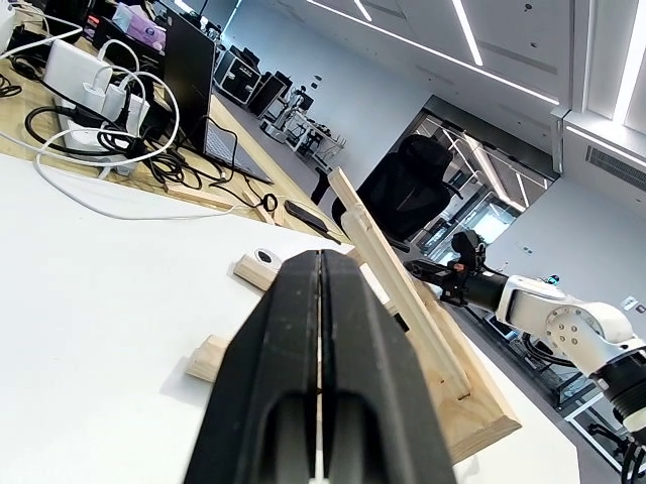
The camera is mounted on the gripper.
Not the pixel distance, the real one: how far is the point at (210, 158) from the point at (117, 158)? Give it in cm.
31.9 centimeters
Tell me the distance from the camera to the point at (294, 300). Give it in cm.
6.9 centimeters
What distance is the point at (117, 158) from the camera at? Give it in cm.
45.0 centimeters
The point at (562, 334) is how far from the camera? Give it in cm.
34.6 centimeters
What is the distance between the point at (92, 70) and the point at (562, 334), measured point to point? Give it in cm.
72.4 centimeters
